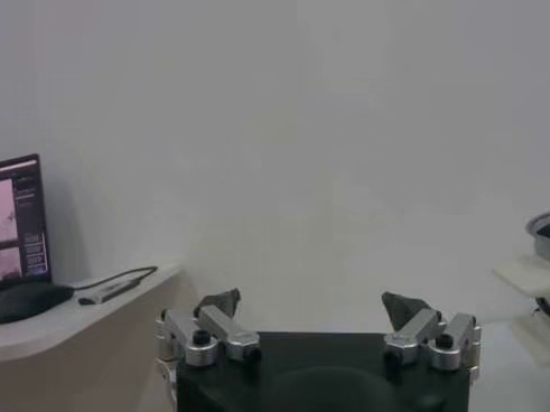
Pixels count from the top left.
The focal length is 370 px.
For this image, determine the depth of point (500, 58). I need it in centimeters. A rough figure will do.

60

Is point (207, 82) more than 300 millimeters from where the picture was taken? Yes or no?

Yes.

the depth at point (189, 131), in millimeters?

708

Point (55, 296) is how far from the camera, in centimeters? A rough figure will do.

54

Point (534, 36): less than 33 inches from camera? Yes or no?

Yes.

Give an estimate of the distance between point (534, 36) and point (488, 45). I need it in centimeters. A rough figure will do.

7

